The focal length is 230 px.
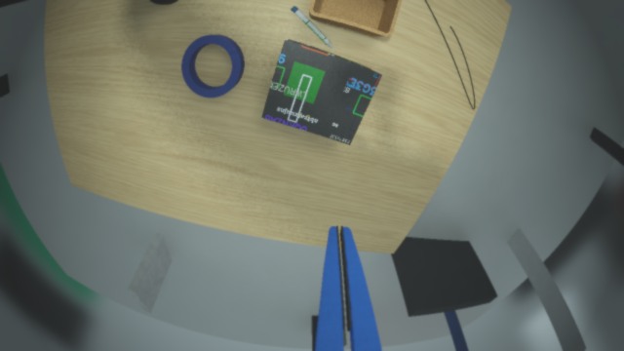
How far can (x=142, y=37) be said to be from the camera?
0.284m

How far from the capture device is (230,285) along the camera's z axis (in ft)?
6.475

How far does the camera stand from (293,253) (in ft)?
5.455

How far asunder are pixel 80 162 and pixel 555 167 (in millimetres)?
3012

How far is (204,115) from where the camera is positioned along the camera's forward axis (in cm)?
38.0

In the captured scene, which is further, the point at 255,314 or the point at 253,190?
the point at 255,314

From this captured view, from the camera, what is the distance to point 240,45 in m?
0.316

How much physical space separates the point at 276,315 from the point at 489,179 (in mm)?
2593

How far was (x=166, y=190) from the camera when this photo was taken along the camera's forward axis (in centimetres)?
47.4

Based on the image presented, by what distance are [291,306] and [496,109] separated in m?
2.551

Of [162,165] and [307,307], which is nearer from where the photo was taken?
[162,165]

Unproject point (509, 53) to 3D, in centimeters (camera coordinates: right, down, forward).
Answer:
(111.9, -69.3, 83.4)

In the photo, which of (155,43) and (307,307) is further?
(307,307)

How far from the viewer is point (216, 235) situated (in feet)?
5.109

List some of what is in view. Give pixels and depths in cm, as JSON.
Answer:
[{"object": "box", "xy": [320, 92], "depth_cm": 29.3}, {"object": "pen", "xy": [311, 26], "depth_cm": 29.6}, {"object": "bin", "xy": [358, 13], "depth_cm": 28.8}]

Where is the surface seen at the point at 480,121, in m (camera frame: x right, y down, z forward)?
(0.990, -0.318, 1.082)

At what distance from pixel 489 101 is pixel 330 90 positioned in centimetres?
127.5

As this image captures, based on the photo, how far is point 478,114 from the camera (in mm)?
1059
